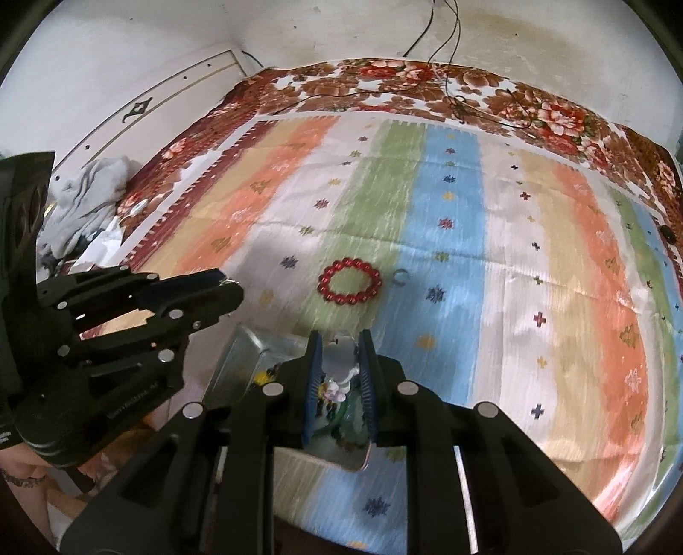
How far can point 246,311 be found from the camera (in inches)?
11.92

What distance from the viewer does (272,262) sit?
13.51 inches

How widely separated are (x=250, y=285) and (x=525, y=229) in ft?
1.320

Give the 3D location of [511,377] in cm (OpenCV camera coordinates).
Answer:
(17.6, 10.5, 21.6)

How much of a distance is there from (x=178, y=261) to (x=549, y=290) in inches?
21.71

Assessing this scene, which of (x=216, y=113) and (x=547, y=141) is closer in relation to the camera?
(x=547, y=141)

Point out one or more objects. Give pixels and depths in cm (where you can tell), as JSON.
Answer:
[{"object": "box", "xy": [239, 363], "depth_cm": 23.3}, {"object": "pale bead bracelet", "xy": [340, 374]}]

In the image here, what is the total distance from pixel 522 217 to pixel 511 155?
0.222 metres

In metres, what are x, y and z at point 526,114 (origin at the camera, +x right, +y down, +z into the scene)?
(0.562, -0.492, 0.533)

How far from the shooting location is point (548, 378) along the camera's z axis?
205mm

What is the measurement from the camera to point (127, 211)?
0.482 metres

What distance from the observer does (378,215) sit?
14.60 inches

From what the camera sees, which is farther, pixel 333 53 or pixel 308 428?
pixel 333 53

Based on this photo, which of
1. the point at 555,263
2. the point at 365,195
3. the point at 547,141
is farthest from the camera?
the point at 547,141

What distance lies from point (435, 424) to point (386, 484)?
18.8cm

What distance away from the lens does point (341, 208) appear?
0.388 metres

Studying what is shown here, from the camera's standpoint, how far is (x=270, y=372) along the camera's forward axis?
0.823 feet

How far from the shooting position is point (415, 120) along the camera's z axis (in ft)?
1.786
